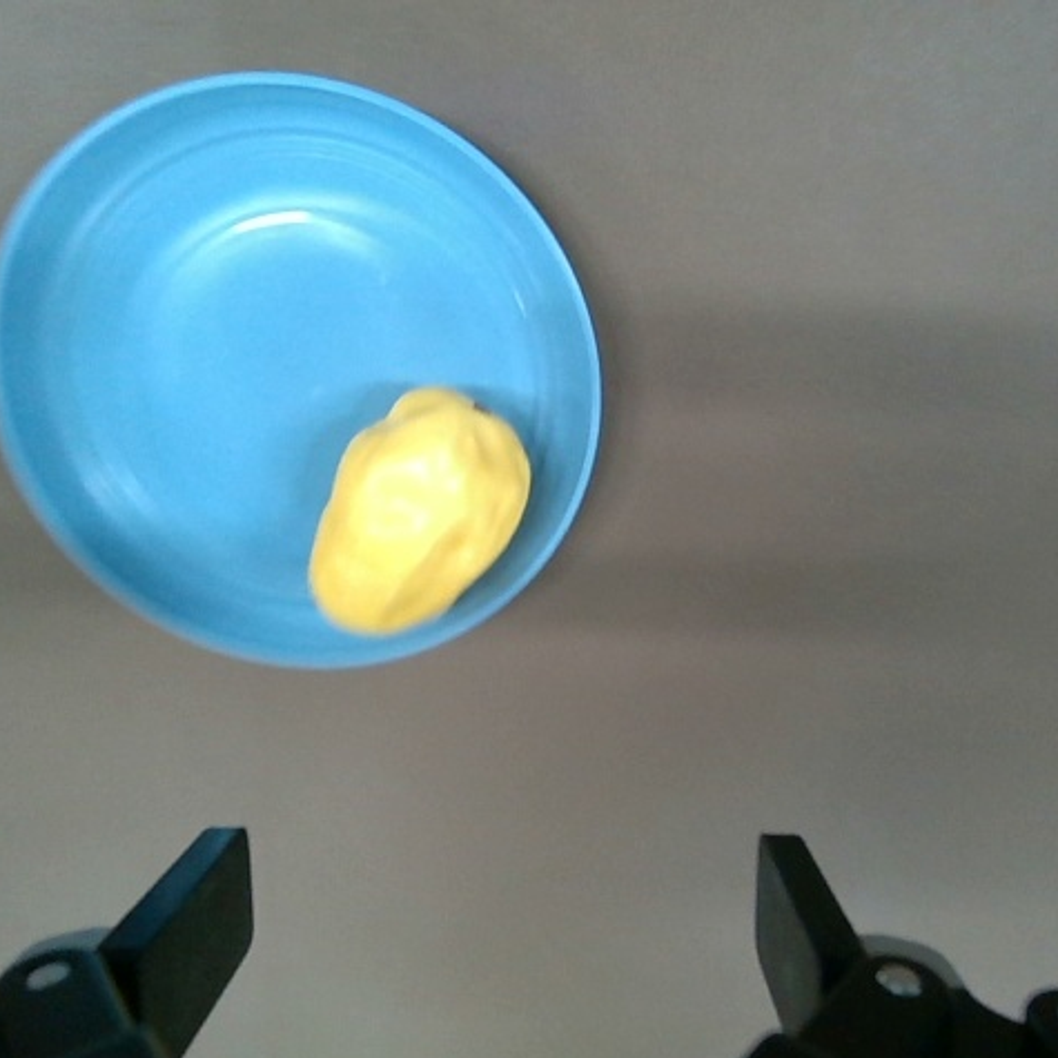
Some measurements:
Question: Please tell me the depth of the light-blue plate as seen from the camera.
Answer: Around 294mm

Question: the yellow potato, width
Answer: Around 59mm

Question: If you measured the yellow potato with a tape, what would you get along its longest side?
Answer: Around 87mm

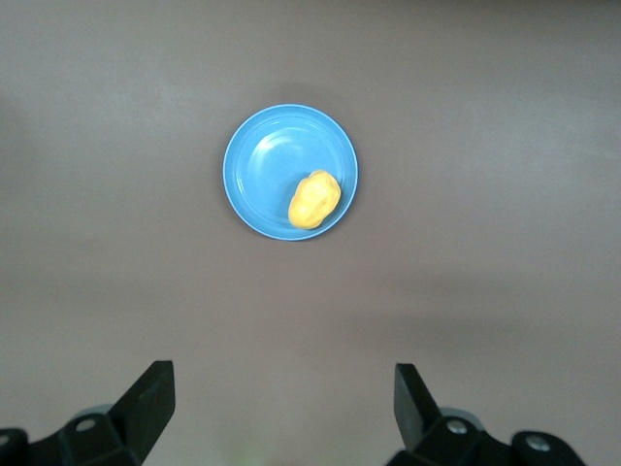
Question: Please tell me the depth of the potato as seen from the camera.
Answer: Around 532mm

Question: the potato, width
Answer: Around 60mm

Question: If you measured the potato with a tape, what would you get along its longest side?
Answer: Around 90mm

